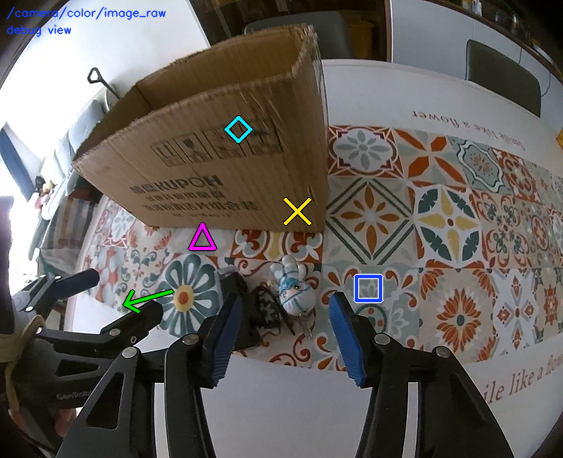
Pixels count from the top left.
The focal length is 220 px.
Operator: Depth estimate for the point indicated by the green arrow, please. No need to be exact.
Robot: 0.22 m.
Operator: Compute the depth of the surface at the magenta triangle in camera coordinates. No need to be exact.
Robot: 0.23 m.
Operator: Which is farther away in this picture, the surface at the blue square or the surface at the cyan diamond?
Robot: The surface at the blue square.
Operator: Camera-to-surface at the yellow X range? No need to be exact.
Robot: 0.17 m.
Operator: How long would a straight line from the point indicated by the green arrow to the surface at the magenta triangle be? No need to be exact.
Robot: 0.15 m.
